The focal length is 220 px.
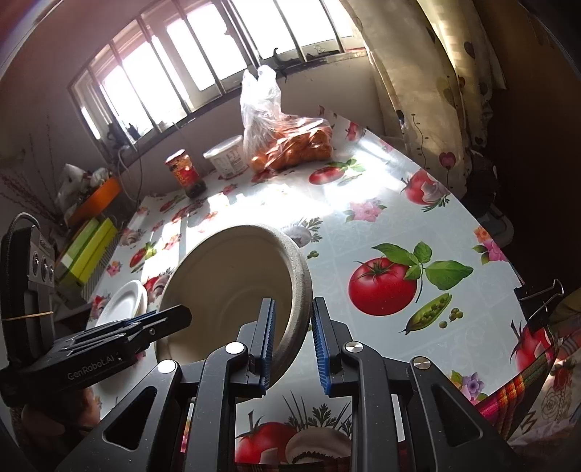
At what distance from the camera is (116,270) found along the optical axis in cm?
48.4

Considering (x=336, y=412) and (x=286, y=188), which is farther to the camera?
(x=286, y=188)

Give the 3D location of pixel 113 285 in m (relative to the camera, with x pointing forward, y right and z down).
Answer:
(0.439, -0.455, 0.100)

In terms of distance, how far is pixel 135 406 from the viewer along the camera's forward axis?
0.044 m

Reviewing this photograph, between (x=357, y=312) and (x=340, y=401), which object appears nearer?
(x=340, y=401)

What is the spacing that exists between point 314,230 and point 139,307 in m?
0.305

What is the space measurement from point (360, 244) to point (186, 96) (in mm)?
808

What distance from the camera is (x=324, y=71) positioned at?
0.544 m

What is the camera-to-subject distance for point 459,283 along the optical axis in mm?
166

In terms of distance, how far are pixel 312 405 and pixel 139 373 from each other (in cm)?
25.1

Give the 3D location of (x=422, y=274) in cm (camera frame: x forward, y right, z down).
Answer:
(19.2, 13.1, 2.7)

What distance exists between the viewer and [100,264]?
1.820 ft

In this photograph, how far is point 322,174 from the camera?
1.312ft

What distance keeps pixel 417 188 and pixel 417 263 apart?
13.2cm

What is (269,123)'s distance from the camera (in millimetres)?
455

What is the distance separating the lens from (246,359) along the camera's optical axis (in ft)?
0.244

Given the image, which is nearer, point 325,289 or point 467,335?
point 467,335

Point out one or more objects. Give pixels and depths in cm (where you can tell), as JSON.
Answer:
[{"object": "bowls", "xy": [232, 283], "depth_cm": 18.1}, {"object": "binder clip", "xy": [541, 301]}]
